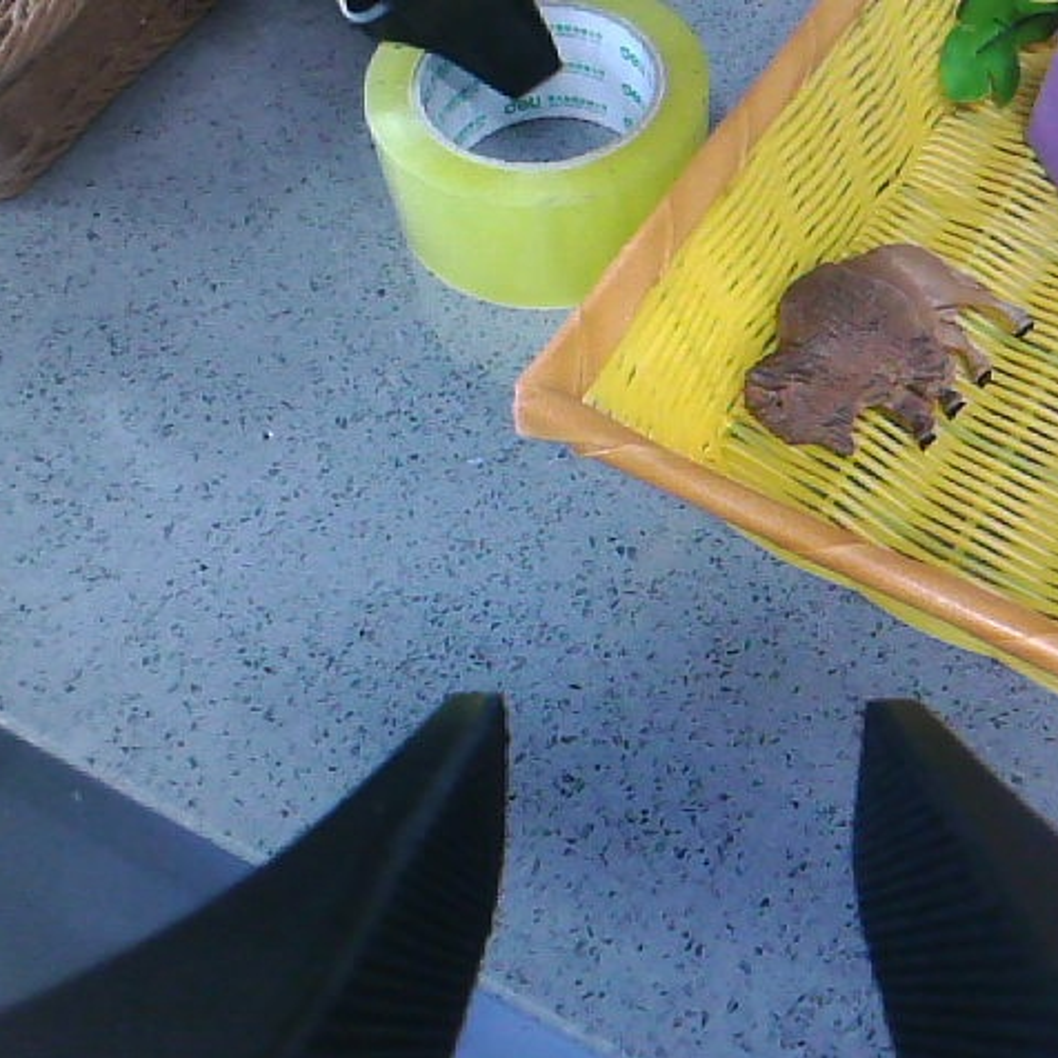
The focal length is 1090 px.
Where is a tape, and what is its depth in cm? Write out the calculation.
Position in the image: (534, 167)
Edges: (391, 199), (707, 112)
Size in the image = √((707 − 391)² + (199 − 112)²) = 328 px
Actual size ≈ 10.4 cm
Distance from the camera = focal length × actual size ÷ size in the image = 1090 × 10.4 ÷ 328 = 34.6 cm
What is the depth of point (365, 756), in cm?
28.6
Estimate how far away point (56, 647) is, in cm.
30.1
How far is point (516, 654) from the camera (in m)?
0.300
